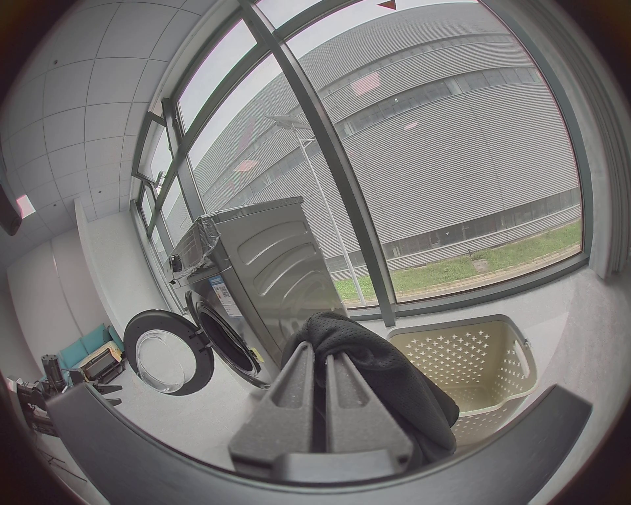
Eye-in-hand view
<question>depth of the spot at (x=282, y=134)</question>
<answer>94.6 centimetres.</answer>
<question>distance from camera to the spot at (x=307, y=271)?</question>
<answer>56.0 centimetres.</answer>
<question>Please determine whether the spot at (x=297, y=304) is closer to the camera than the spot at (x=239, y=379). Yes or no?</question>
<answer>Yes.</answer>
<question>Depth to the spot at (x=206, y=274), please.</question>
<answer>35.6 centimetres.</answer>
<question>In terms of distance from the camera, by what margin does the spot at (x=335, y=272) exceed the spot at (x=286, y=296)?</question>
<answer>66.4 centimetres.</answer>
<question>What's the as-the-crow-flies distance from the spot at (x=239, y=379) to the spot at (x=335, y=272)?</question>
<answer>84.0 centimetres.</answer>
